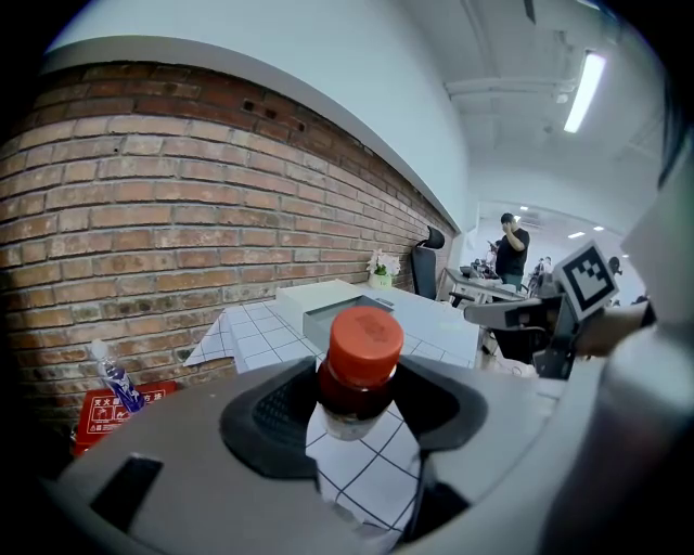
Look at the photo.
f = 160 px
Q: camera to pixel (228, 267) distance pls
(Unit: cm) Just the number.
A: 42.3
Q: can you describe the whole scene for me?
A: a gripper is holding a small dark container with an orange-red cap above a table with a white grid-patterned cloth. there's an open pale box and a little pot of flowers behind it, next to a brick wall. off to the right is a bright room with a person in dark clothes standing near some desks.
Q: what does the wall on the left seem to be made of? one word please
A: brick
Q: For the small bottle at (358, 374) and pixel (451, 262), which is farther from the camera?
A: pixel (451, 262)
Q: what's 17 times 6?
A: it's 102
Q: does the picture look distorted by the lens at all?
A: yes, strong fisheye distortion
